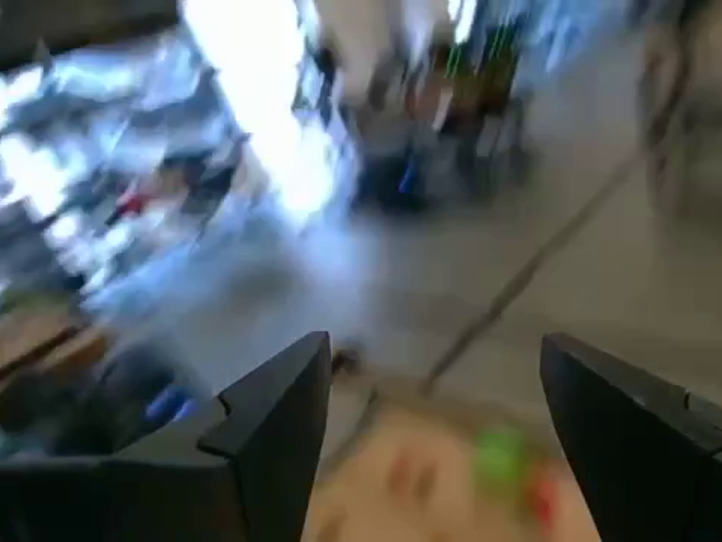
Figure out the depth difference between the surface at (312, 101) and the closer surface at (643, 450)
3.77 m

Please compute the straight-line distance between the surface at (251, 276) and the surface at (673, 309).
2.75 m

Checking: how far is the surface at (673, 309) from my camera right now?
1.86 m

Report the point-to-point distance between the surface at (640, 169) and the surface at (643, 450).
3.42 m

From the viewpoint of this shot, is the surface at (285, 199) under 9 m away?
Yes

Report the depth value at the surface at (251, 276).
3.69 m

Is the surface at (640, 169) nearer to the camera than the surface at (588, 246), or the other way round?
The surface at (588, 246)

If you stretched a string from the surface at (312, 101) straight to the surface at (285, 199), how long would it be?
0.91 m

